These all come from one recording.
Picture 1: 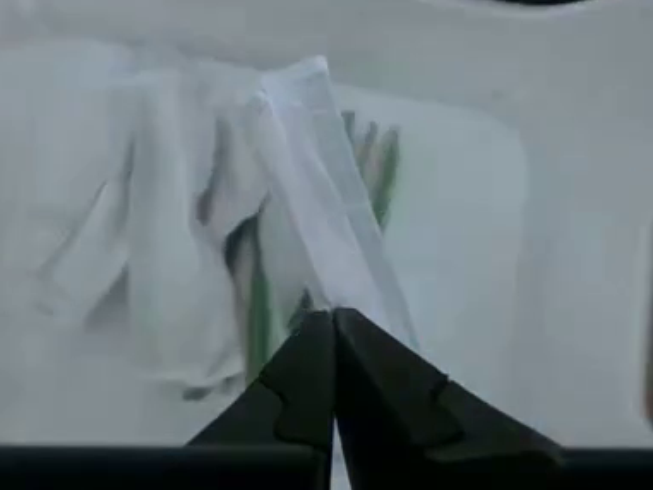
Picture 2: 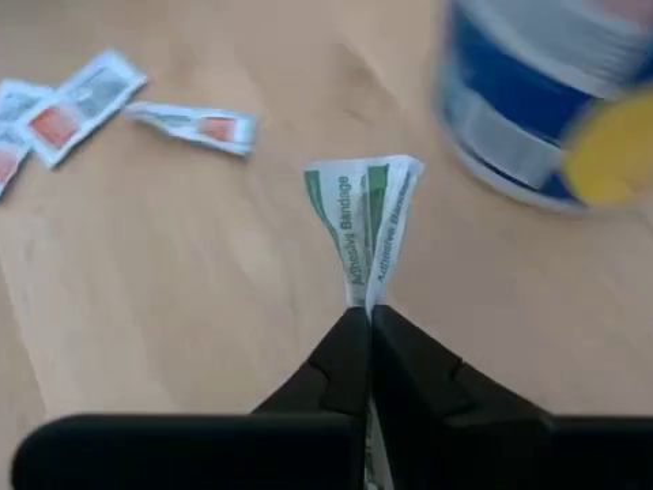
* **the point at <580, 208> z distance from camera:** 165 mm.
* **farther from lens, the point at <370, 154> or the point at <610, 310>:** The point at <370, 154>.
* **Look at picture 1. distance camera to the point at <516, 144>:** 189 mm.
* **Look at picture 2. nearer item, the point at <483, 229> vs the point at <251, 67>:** The point at <483, 229>.
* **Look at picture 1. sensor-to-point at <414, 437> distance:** 62 mm.
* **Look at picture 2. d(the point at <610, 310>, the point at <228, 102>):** 178 mm.
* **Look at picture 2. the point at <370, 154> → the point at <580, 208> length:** 83 mm.
